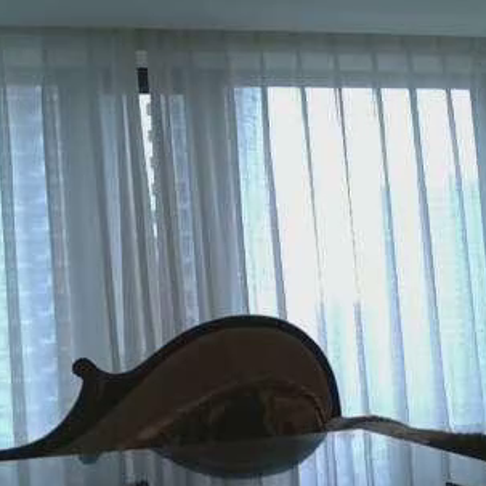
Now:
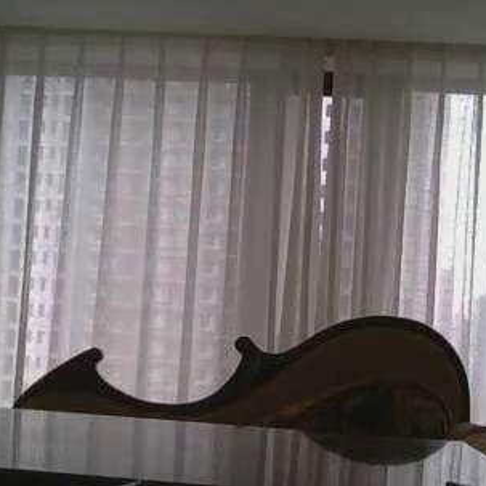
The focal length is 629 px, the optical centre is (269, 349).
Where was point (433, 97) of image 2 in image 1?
[256, 89]
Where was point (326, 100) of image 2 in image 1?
[143, 97]
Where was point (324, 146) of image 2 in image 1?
[148, 145]
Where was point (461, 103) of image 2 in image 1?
[284, 95]
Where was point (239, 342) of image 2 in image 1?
[78, 365]
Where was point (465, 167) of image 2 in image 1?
[297, 158]
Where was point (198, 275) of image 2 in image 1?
[20, 298]
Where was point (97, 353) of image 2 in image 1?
out of view
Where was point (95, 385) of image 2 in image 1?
out of view
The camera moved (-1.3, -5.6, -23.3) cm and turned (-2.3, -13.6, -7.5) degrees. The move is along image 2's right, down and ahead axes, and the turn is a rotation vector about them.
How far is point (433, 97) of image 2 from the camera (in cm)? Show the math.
Same point in image 1: (256, 89)
Lens distortion: small
With the camera's turn undone = (256, 89) rotated by (2.3, 13.6, 7.5) degrees = (446, 61)
Parallax in y = 61 - 97 = -36 px
Pixels from centre = 61 - 349 = -288 px
Depth = (focal length * move down - pixels from centre * move ahead) / parallax = (629 * (-5.6) - (-288) * (-23.3)) / (-36) = (-3522.4 - 6710.4) / (-36) = -10232.8 / (-36) = 284.2 cm
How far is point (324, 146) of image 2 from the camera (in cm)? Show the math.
Same point in image 1: (148, 145)
Lens distortion: small
With the camera's turn undone = (148, 145) rotated by (2.3, 13.6, 7.5) degrees = (327, 115)
Parallax in y = 115 - 146 = -31 px
Pixels from centre = 115 - 349 = -234 px
Depth = (focal length * move down - pixels from centre * move ahead) / parallax = (629 * (-5.6) - (-234) * (-23.3)) / (-31) = (-3522.4 - 5452.2) / (-31) = -8974.6 / (-31) = 289.5 cm
